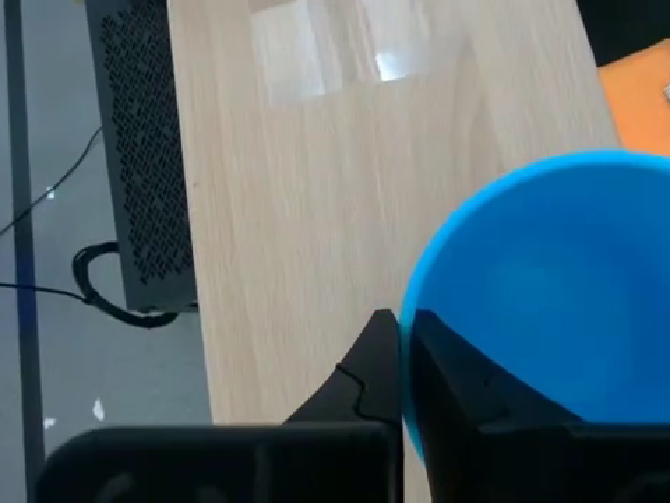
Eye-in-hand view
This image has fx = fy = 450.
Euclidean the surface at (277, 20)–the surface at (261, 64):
0.024 metres
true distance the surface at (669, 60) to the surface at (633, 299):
0.270 metres
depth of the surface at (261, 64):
0.225 metres
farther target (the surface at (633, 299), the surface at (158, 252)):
The surface at (158, 252)
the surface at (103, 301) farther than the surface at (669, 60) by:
0.744 metres
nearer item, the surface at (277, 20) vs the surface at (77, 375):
The surface at (277, 20)
